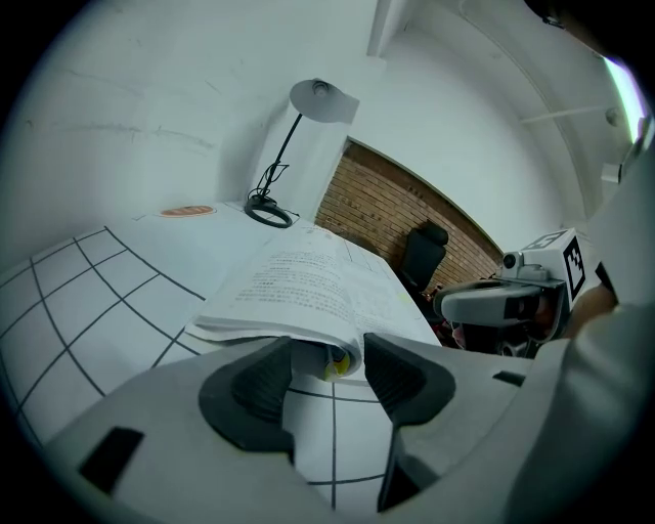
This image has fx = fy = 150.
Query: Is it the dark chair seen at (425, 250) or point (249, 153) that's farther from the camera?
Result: dark chair seen at (425, 250)
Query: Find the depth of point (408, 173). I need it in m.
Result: 1.285
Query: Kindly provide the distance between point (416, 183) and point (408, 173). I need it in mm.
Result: 127
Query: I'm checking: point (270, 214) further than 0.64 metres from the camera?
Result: no
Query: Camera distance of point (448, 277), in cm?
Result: 164.9
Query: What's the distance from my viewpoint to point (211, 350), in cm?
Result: 9.6
